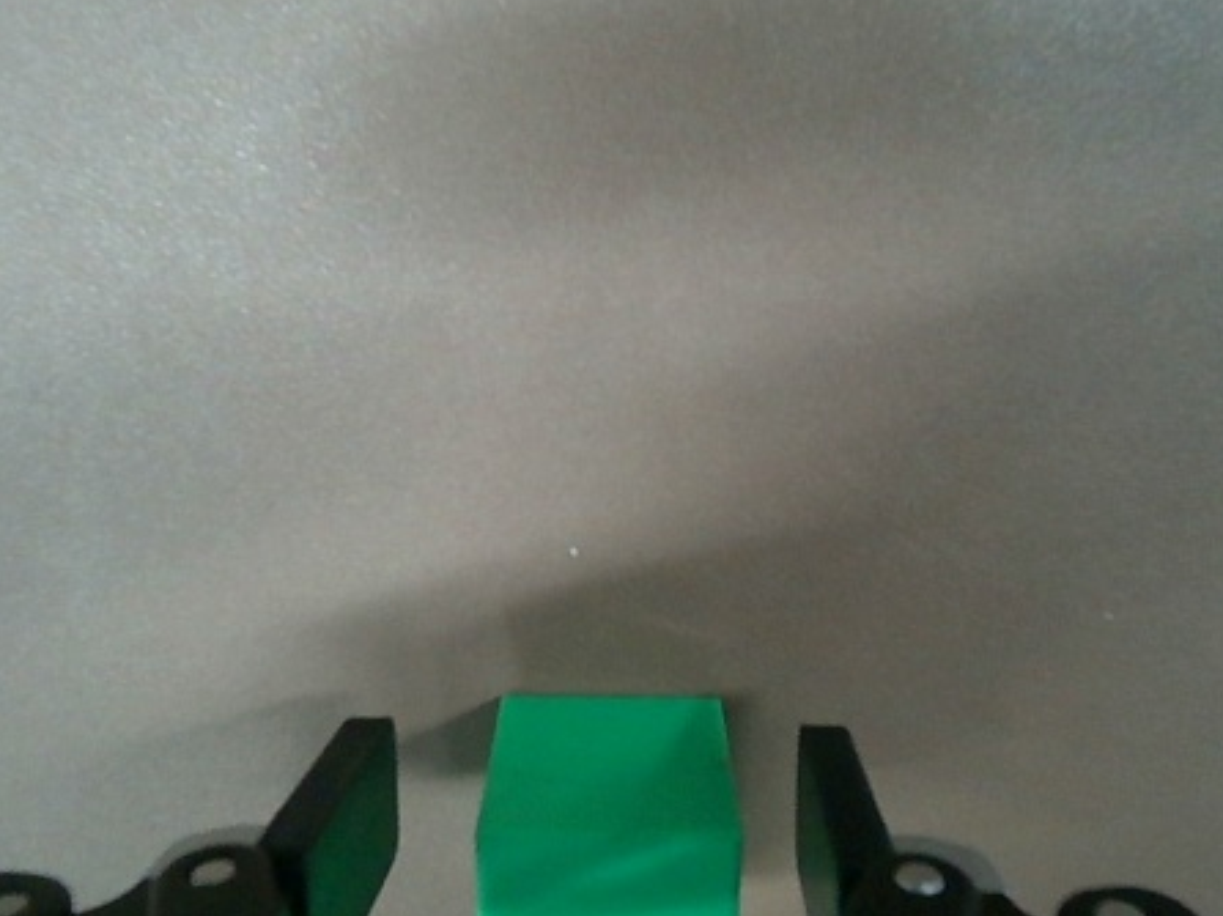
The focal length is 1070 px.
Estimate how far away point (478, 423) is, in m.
0.150
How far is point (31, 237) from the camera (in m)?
0.143
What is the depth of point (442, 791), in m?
0.165
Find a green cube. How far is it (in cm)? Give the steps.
Location: (604, 873)
Edges: (475, 873), (741, 873)
Apparent span = 741 - 475 = 266 px
True span ≈ 3.3 cm
Distance from the camera = focal length · true span / apparent span = 1070 · 3.3 / 266 = 13.3 cm
